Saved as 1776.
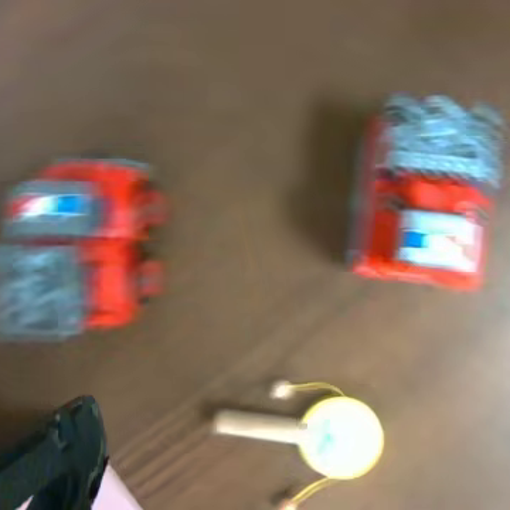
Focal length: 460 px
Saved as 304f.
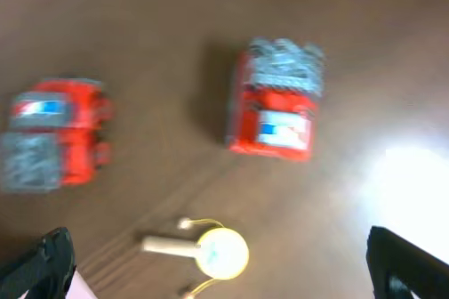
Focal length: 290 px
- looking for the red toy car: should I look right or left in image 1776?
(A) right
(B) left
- B
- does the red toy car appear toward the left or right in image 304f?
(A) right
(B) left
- B
